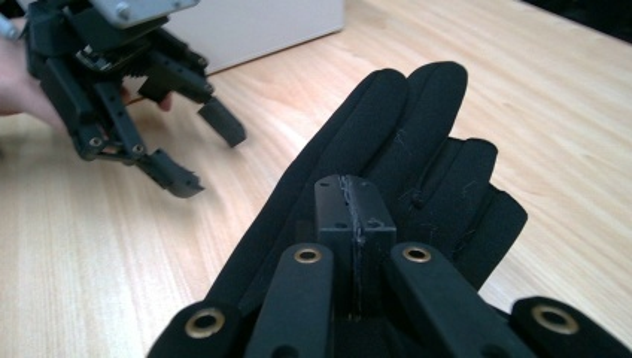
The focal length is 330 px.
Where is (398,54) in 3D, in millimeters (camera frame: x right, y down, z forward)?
(91, -135, 352)

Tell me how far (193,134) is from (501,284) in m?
0.26

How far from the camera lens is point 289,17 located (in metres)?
0.34

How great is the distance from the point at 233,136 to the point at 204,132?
44mm

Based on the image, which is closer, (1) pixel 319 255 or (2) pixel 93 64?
(1) pixel 319 255

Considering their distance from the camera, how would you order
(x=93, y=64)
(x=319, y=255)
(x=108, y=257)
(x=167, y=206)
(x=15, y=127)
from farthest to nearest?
1. (x=15, y=127)
2. (x=167, y=206)
3. (x=108, y=257)
4. (x=93, y=64)
5. (x=319, y=255)

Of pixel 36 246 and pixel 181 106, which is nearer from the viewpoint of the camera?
pixel 36 246

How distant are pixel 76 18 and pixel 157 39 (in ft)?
0.17

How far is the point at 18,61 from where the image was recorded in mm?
199

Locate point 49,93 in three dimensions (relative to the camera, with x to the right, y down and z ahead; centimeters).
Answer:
(-15.7, -5.0, 19.0)

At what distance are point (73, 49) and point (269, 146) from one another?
5.58 inches

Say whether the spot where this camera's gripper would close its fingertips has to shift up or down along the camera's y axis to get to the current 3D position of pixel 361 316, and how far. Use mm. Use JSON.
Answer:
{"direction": "down", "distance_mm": 27}

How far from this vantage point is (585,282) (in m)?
0.19

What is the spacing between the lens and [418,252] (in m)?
0.07

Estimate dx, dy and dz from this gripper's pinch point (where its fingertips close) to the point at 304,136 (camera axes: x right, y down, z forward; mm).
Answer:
(-18, -43, 167)

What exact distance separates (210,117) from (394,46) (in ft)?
0.73

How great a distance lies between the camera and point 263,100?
312 mm

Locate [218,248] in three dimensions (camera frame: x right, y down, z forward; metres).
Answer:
(-0.065, 0.046, 0.216)

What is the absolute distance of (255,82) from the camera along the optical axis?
1.085 ft

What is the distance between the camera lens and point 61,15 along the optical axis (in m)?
0.18

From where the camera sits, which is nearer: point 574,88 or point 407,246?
point 407,246

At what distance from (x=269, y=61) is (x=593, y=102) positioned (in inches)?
12.36

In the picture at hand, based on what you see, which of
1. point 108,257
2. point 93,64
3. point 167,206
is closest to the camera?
point 93,64

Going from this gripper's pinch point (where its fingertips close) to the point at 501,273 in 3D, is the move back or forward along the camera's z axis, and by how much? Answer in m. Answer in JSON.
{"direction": "forward", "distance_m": 0.084}

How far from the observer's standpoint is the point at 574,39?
354 millimetres

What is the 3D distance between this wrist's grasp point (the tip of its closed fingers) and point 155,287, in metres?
0.15

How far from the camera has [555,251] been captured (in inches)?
8.04
